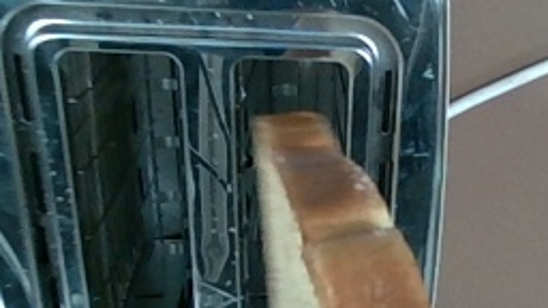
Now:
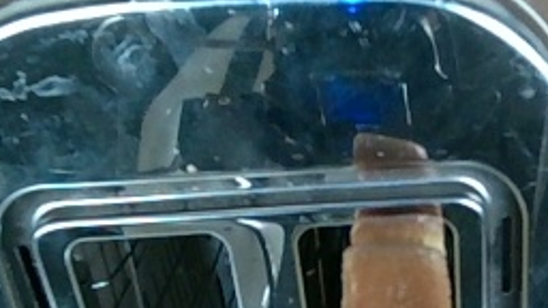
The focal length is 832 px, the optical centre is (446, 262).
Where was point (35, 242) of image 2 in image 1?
[30, 50]
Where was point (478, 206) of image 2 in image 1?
[368, 57]
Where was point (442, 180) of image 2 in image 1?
[343, 35]
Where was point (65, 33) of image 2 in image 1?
out of view
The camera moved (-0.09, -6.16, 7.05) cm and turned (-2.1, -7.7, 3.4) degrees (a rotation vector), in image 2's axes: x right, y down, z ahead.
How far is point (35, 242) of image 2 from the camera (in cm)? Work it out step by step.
In image 1: (30, 50)
Lens distortion: small
Corrected for the turn = (30, 50) rotated by (2.1, 7.7, -3.4) degrees = (147, 51)
Parallax in y = 51 − 242 = -191 px
Pixels from centre = 51 − 262 = -211 px
Depth = (focal length × move down − pixels from centre × move ahead) / parallax = (832 × (-6.16) − (-211) × 7.05) / (-191) = (-5125.12 − (-1487.55)) / (-191) = -3637.57 / (-191) = 19.0 cm
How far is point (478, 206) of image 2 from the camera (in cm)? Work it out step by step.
In image 1: (368, 57)
Lens distortion: small
Corrected for the turn = (368, 57) rotated by (2.1, 7.7, -3.4) degrees = (467, 27)
Parallax in y = 27 − 206 = -179 px
Pixels from centre = 27 − 262 = -235 px
Depth = (focal length × move down − pixels from centre × move ahead) / parallax = (832 × (-6.16) − (-235) × 7.05) / (-179) = (-5125.12 − (-1656.75)) / (-179) = -3468.37 / (-179) = 19.4 cm
